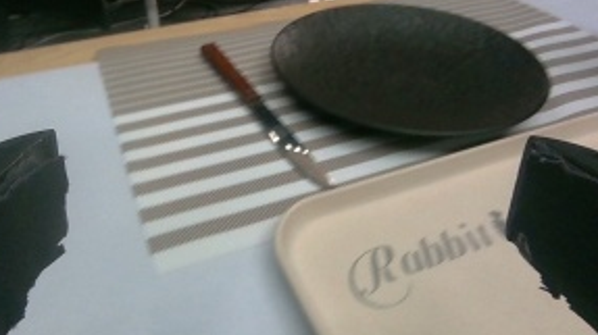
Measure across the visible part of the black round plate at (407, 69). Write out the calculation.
Actual span ≈ 20.1 cm
Opposite edges: (271, 52), (546, 87)
Span in pixels = √((546 - 271)² + (87 - 52)²) = 277 px
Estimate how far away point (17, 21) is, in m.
1.93
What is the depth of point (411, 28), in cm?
41.7
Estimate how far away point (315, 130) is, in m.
0.32
